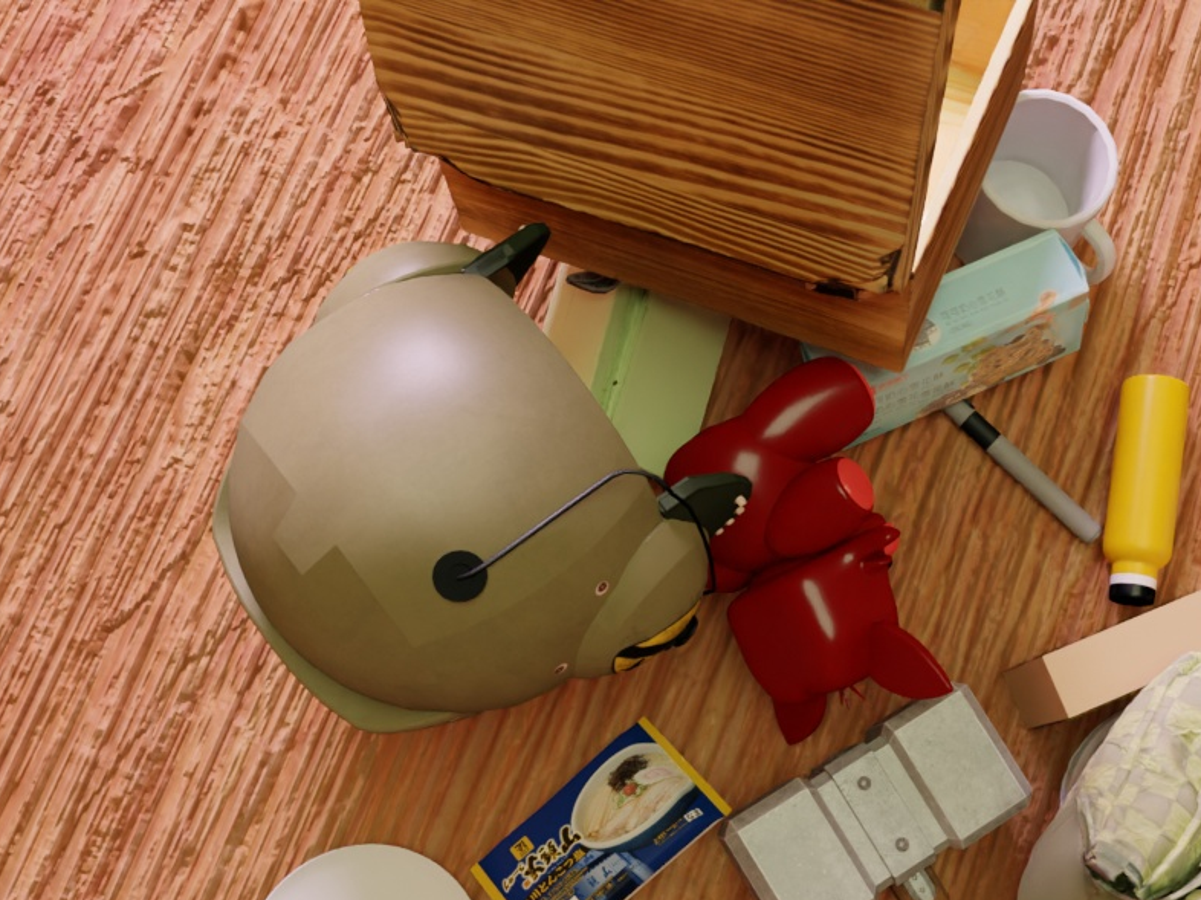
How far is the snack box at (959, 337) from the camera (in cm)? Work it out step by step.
Opposite edges: (858, 373), (1087, 276)
Physical span ~ 15.3 cm
Apparent span = sqrt((1087 - 858)**2 + (373 - 276)**2) = 249 px
Focal length ~ 1400 px
Depth = focal length * physical span / apparent span = 1400 * 15.3 / 249 = 86.0 cm
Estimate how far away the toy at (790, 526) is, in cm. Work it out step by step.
Opposite edges: (809, 360), (919, 699)
Physical span ~ 20.5 cm
Apparent span = sqrt((919 - 809)**2 + (699 - 360)**2) = 356 px
Depth = focal length * physical span / apparent span = 1400 * 20.5 / 356 = 80.6 cm
